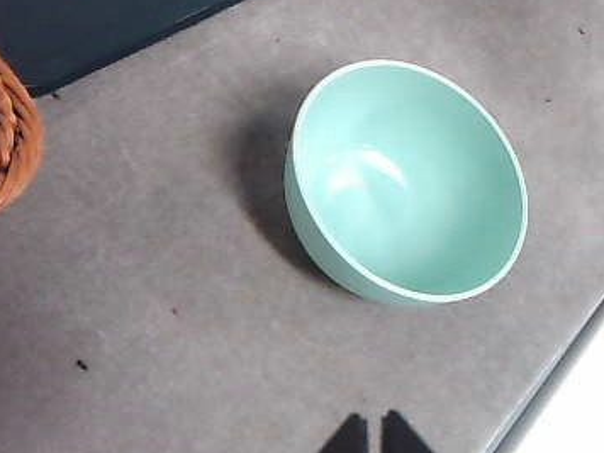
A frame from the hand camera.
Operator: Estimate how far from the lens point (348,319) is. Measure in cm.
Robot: 37.0 cm.
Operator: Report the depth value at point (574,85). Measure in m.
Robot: 0.496 m.
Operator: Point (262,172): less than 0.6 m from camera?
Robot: Yes.
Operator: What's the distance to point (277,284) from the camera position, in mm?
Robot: 362 mm.
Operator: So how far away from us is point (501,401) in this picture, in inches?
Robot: 15.1 in.
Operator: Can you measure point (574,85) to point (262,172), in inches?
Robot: 9.4 in.
